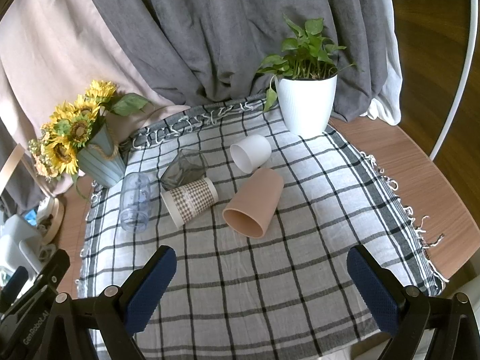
The breadth of the tan cup at (249, 213) is about 65 mm.
The tan cup at (249, 213) and the white cup at (251, 152) differ in depth, and the closer of them is the tan cup.
The estimate for the length of the tan cup at (249, 213) is 120 mm.
The white potted plant at (305, 73) lies at roughly 404 mm from the camera.
